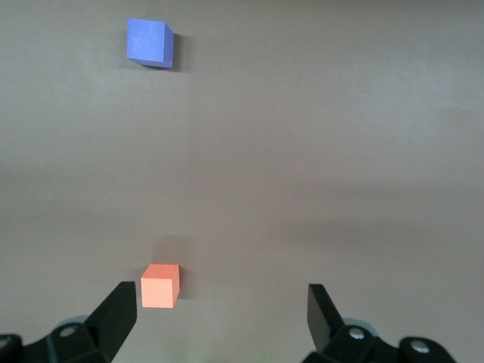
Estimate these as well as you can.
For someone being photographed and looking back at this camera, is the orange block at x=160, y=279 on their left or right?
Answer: right
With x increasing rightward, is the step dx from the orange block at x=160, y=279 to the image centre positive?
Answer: yes
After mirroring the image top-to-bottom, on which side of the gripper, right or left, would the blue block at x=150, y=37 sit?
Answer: left
